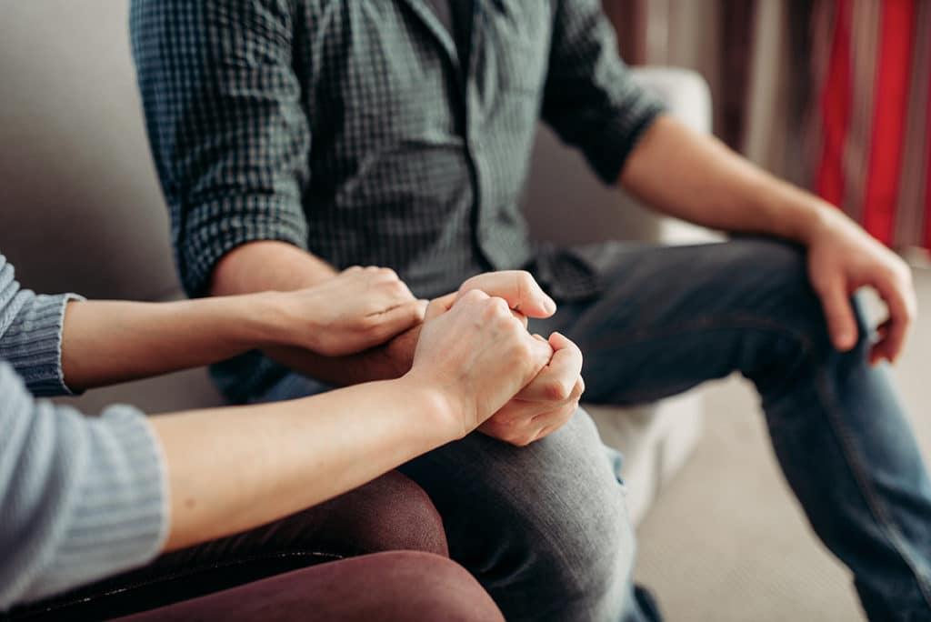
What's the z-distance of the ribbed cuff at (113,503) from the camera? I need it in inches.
Somewhere near 30 in.

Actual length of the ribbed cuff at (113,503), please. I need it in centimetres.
Estimated 11 cm.

